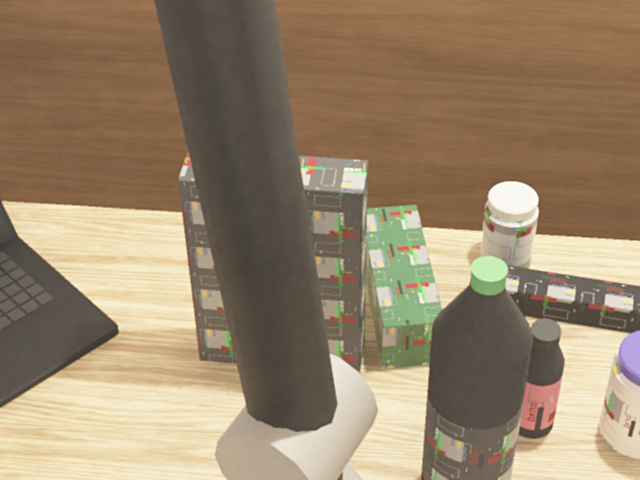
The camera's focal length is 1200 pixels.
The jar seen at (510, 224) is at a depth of 1.4 metres.
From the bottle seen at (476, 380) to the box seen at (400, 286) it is 0.3 metres.
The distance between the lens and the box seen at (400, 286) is 1.3 metres.
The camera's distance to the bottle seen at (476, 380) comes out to 1.0 metres.
